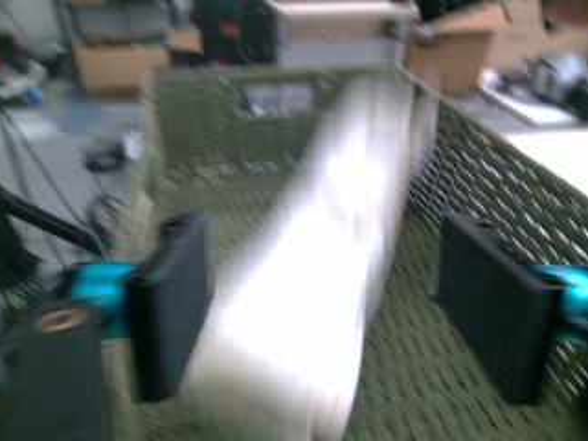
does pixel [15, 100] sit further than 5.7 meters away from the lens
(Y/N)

N.

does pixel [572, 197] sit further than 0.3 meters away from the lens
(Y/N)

N.

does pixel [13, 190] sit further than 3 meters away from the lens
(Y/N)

N.

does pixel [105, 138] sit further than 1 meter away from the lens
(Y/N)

Y.

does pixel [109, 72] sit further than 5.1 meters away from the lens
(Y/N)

N.

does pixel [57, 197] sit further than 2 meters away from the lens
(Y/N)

N.

